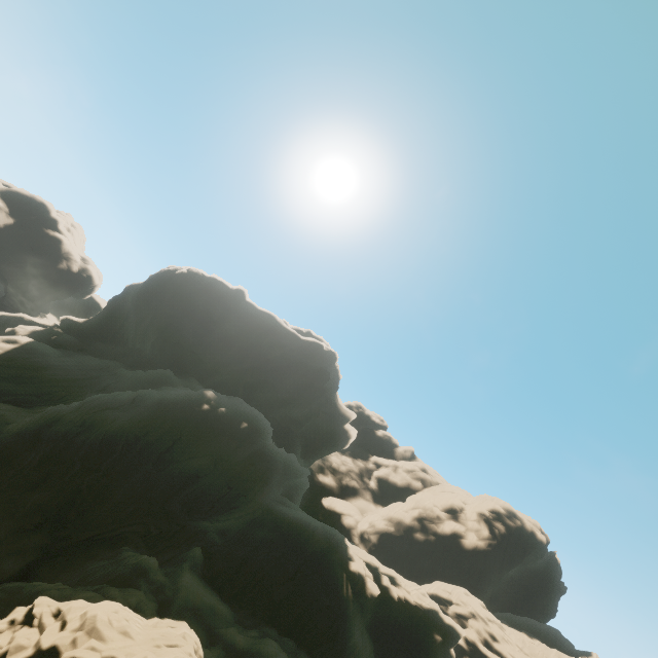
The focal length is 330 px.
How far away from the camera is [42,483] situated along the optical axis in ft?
86.6

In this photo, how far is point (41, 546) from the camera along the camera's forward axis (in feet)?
80.0

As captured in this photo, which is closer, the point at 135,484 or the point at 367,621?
the point at 135,484

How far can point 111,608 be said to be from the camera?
15.7m

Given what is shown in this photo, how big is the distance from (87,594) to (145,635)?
4.56 metres

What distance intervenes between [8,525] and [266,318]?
3770 centimetres

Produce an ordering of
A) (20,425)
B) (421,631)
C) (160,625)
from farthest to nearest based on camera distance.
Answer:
(421,631)
(20,425)
(160,625)

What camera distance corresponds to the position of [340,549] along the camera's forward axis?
34.7 m

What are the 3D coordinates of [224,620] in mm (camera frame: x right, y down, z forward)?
(-7786, 21747, 24547)

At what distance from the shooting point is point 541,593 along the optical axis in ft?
259

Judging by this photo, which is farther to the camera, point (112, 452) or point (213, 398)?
point (213, 398)

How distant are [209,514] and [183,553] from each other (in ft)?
11.0

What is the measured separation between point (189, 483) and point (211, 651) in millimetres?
12656

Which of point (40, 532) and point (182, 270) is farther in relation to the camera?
point (182, 270)

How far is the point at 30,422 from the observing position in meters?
29.5

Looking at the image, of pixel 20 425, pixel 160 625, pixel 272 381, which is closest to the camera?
pixel 160 625

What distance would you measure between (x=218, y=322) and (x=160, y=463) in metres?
28.8

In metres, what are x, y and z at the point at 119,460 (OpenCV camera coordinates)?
(-17.15, 10.75, 26.97)

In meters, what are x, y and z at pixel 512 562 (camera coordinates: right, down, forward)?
(43.86, 55.90, 78.62)

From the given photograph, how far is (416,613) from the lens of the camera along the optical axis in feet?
119

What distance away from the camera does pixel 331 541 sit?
1401 inches

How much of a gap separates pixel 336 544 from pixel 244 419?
16990mm

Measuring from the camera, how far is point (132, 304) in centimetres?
5572
